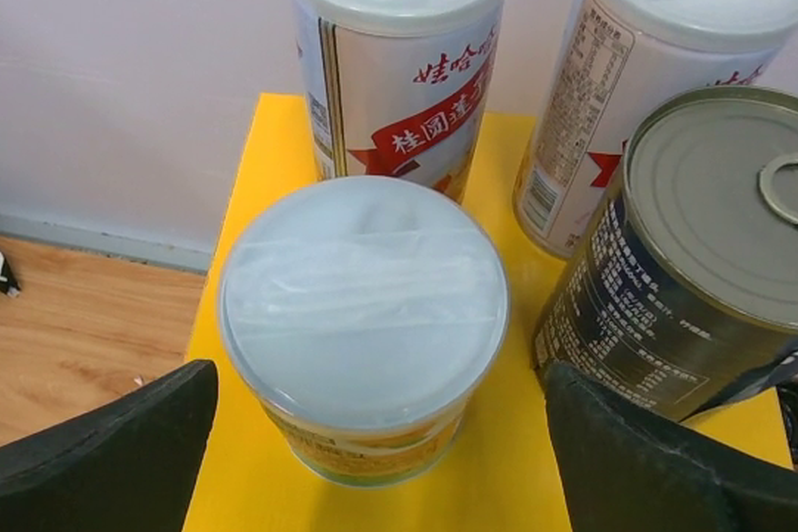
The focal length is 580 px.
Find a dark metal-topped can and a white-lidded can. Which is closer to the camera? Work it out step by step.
Dark metal-topped can: pixel (724, 268), depth ≈ 13.0 cm
White-lidded can: pixel (397, 25), depth ≈ 15.0 cm
Depths: 13.0 < 15.0
Answer: dark metal-topped can
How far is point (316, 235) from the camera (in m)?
0.151
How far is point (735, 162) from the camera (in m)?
0.145
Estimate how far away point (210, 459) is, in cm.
21.0
